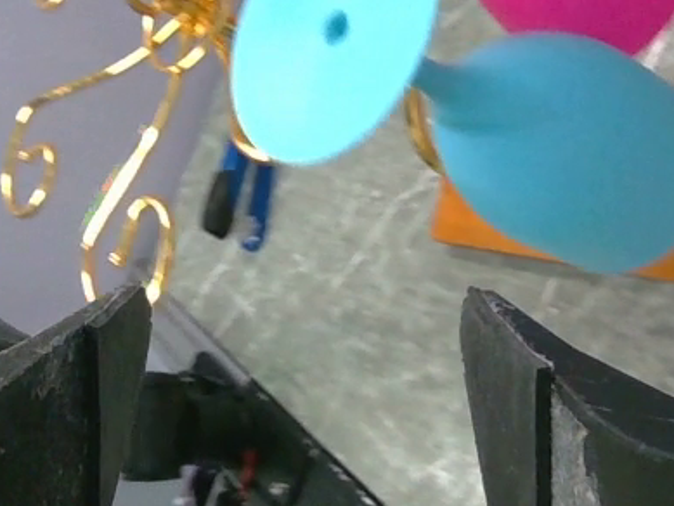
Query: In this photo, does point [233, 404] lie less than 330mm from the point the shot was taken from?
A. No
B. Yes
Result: A. No
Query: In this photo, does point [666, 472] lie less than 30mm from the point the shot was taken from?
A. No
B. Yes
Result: A. No
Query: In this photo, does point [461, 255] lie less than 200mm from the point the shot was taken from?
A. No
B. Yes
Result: A. No
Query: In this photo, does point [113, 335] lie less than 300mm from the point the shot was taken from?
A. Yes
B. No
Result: A. Yes
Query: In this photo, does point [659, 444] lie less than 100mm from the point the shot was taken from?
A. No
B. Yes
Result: B. Yes
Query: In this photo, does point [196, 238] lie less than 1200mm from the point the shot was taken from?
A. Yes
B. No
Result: A. Yes
